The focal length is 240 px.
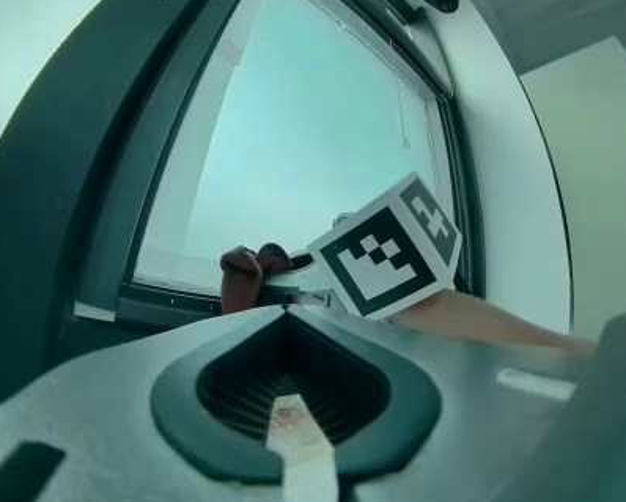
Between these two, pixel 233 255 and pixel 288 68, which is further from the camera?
pixel 288 68

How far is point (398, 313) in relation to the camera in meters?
0.164

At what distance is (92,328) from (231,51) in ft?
1.380

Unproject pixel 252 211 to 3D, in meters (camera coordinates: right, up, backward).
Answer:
(-0.083, 0.053, -0.318)

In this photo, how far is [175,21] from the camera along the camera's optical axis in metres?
0.136

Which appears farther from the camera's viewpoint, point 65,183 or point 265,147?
point 265,147

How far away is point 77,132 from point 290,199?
0.943 feet

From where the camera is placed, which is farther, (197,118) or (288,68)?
(288,68)

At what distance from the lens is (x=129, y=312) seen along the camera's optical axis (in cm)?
15.9

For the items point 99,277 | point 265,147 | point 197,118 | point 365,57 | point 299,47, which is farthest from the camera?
point 365,57

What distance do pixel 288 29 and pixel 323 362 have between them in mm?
576

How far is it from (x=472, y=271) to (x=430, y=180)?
311 millimetres

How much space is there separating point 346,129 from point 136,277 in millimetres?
460

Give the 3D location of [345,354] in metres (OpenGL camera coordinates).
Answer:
(0.012, -0.037, -0.084)

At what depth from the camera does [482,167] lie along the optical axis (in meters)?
0.715

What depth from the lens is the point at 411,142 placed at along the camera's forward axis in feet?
2.159

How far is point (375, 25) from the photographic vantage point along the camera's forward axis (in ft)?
1.572

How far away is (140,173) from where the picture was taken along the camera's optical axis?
0.157 m

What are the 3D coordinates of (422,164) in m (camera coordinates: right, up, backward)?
(0.352, 0.258, -0.696)

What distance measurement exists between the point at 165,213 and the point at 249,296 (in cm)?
14.9

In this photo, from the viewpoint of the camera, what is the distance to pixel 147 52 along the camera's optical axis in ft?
0.407

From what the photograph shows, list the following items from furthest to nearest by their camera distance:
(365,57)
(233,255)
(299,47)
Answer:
1. (365,57)
2. (299,47)
3. (233,255)

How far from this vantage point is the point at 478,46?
0.685m
